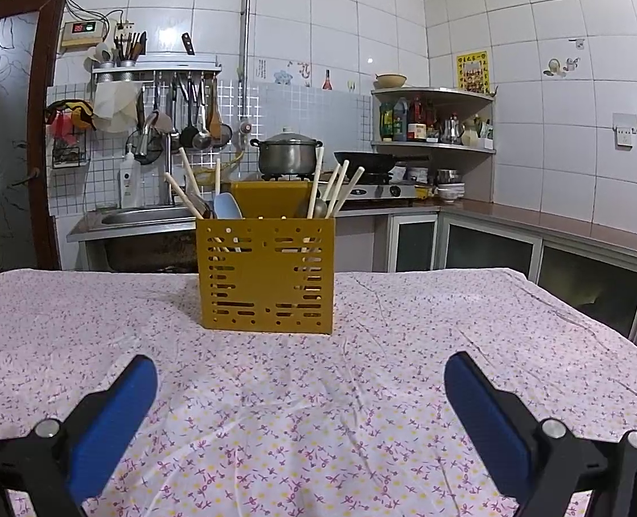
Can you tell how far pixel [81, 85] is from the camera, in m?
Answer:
1.15
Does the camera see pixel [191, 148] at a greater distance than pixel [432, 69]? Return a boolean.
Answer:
false
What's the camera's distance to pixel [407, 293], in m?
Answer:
0.49
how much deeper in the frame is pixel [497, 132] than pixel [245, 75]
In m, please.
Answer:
0.31
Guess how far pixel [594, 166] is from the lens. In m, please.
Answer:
1.32
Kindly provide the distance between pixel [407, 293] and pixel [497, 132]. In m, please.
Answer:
1.79
